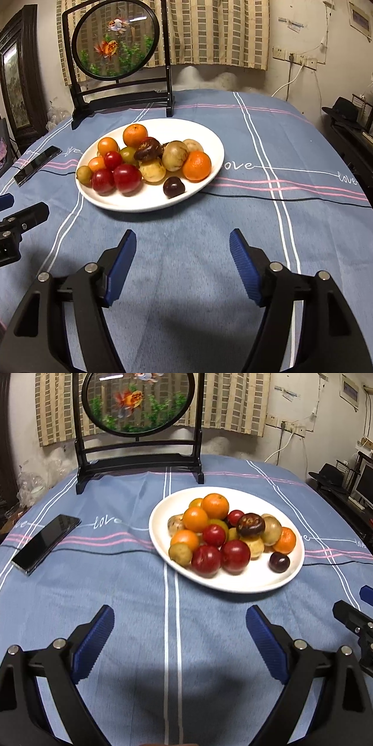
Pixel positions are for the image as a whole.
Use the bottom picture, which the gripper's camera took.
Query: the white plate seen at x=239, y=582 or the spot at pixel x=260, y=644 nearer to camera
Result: Going with the spot at pixel x=260, y=644.
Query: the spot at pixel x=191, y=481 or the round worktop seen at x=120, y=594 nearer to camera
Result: Going with the round worktop seen at x=120, y=594.
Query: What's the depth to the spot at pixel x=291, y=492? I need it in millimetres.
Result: It's roughly 444 mm from the lens.
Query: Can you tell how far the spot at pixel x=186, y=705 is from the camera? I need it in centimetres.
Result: About 13.1 cm from the camera.
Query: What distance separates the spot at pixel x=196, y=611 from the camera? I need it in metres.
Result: Maybe 0.208 m.
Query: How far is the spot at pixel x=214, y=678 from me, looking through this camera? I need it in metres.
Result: Depth: 0.152 m.
